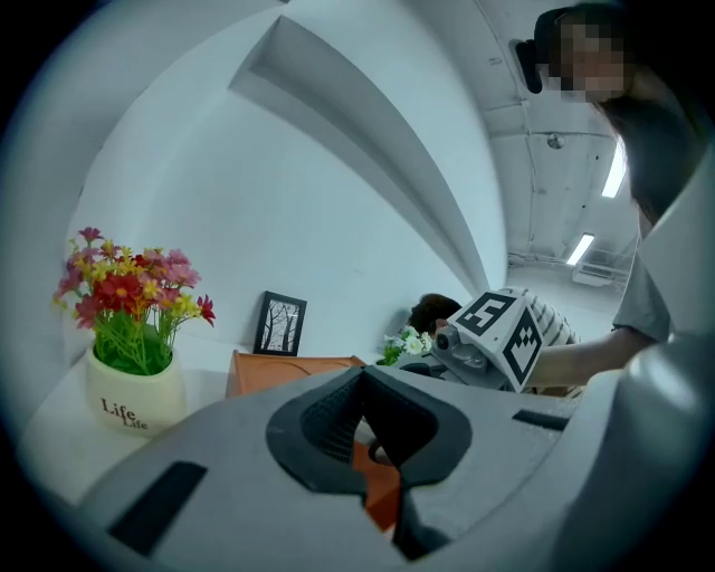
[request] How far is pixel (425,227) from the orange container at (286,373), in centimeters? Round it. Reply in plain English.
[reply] Straight-line distance, pixel (425,227) to the orange container at (286,373): 85 cm.
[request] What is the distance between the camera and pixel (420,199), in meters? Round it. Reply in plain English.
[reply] In this image, the depth of pixel (420,199) is roughly 0.72 m.
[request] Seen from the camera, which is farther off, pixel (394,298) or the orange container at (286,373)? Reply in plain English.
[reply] Between pixel (394,298) and the orange container at (286,373), the object deeper in the scene is pixel (394,298).
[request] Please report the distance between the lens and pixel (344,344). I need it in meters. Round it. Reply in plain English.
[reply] The range from the camera to pixel (344,344) is 0.57 m.
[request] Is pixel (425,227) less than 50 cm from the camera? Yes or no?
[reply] no
